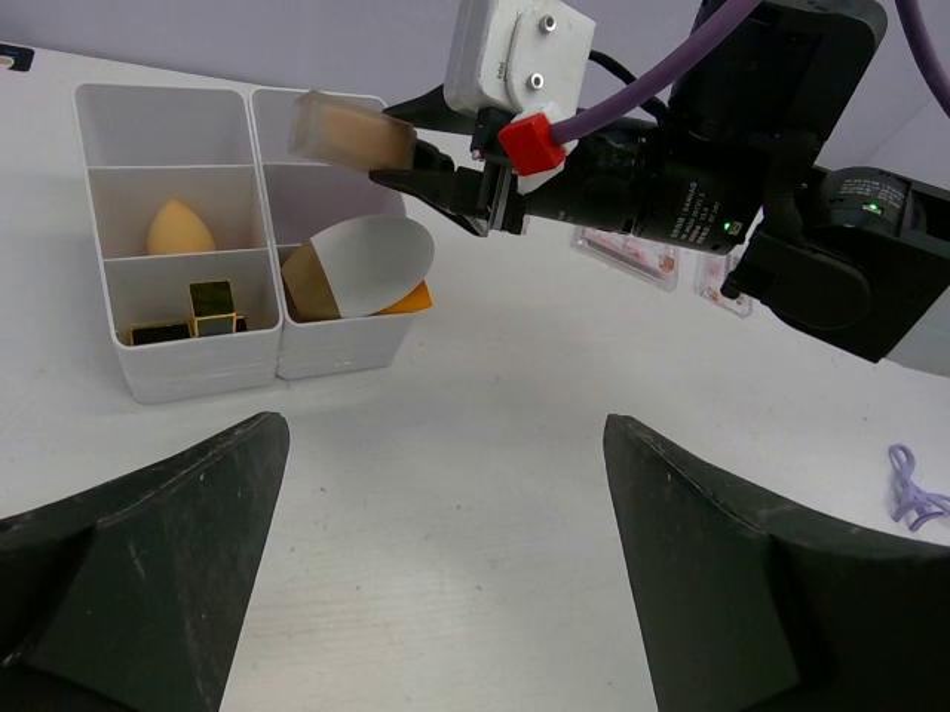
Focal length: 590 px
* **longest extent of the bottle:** 0.072m
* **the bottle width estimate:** 0.035m
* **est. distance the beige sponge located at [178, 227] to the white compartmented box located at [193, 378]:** 0.096m
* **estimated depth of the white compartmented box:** 0.371m
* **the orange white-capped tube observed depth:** 0.372m
